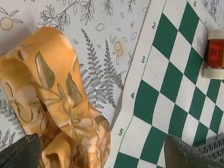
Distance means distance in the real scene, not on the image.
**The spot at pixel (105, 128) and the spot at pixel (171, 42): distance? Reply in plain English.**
Around 0.161 m, point to point.

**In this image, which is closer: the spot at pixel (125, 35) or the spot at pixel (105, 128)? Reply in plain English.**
The spot at pixel (105, 128) is closest.

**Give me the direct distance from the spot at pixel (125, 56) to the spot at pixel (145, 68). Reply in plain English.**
I'd say 0.032 m.

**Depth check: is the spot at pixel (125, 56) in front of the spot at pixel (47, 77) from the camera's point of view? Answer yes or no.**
No

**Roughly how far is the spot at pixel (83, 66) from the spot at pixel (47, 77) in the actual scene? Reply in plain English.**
Approximately 0.068 m.

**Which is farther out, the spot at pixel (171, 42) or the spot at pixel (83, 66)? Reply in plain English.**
The spot at pixel (171, 42) is deeper.

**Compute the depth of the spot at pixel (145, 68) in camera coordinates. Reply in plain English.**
I'd say 0.293 m.

